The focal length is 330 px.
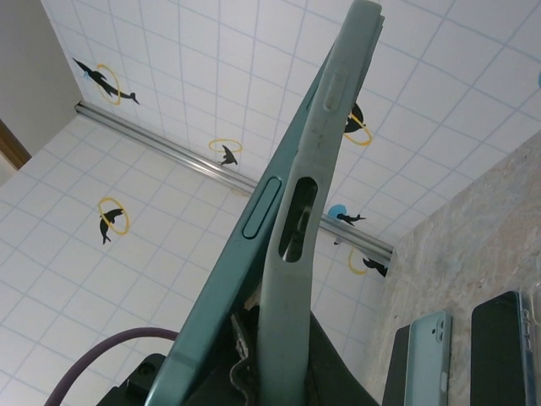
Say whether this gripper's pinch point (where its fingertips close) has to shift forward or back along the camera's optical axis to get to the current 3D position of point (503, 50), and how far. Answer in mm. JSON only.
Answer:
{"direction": "forward", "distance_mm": 315}

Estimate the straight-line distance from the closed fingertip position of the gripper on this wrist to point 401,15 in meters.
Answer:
0.467

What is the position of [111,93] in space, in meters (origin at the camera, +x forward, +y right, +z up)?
(0.847, -0.420, 0.284)

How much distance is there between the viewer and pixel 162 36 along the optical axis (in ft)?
2.066

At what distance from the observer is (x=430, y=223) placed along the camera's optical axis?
2.189 feet

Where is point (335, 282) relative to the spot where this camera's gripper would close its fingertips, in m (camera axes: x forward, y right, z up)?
(0.734, 0.152, -0.164)

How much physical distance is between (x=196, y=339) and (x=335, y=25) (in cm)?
50.0

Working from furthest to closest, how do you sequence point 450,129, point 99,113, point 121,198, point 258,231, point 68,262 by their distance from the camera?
point 99,113
point 121,198
point 68,262
point 450,129
point 258,231

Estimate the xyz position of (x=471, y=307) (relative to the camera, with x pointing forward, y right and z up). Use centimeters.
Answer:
(41.7, 25.2, -13.2)

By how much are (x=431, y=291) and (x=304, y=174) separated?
1.765ft

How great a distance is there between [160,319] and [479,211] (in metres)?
0.656

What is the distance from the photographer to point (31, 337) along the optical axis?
2.206ft

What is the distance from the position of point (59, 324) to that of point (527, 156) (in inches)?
35.25

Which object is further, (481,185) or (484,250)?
(481,185)

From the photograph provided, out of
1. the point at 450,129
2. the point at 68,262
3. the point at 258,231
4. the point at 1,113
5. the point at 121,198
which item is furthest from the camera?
the point at 1,113

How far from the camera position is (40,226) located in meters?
0.776

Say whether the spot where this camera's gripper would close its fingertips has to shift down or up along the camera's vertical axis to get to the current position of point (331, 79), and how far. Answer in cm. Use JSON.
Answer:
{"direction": "up", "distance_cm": 7.1}

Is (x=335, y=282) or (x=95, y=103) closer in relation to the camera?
(x=335, y=282)

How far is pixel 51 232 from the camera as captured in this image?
2.542ft

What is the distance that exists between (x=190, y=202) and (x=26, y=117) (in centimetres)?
137.5

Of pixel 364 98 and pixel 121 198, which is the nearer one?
pixel 364 98

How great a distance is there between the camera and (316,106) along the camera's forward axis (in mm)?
93

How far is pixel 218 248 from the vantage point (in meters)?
0.823

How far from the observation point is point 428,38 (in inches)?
17.22

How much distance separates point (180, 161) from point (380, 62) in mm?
594

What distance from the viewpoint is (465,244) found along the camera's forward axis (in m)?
0.502

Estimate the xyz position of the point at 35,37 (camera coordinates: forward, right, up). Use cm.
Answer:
(117.8, -85.6, 59.7)
